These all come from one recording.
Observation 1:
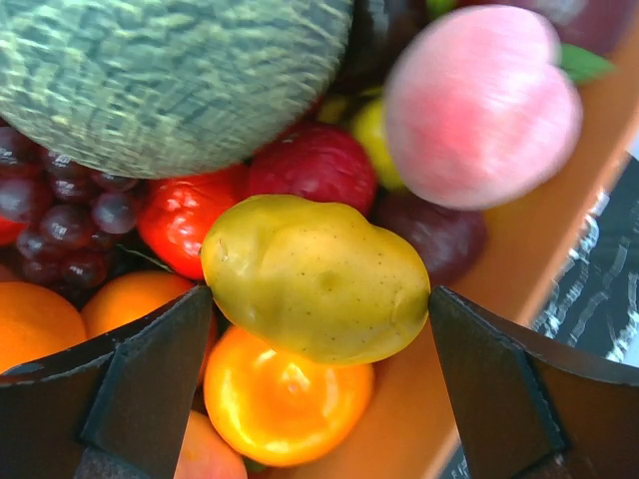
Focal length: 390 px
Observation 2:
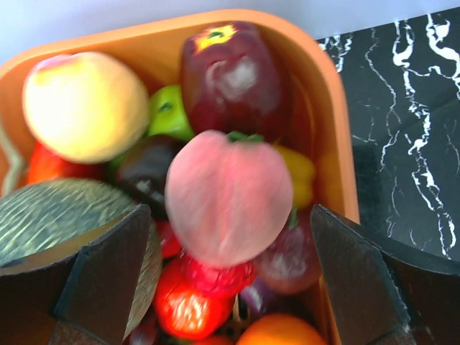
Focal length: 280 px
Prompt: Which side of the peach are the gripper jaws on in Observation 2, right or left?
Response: right

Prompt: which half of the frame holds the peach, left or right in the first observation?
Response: right

